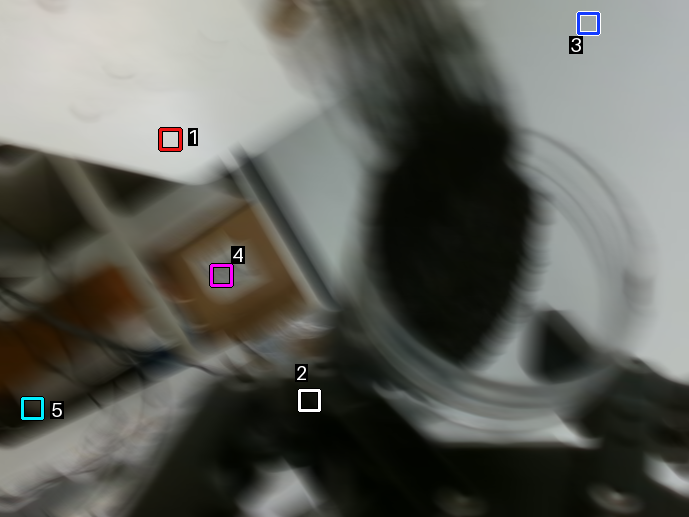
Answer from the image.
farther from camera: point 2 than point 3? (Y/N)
N

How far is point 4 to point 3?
30.8 inches

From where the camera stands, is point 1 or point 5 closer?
point 1

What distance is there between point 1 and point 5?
33.7 inches

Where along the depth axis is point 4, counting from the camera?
49.4 inches

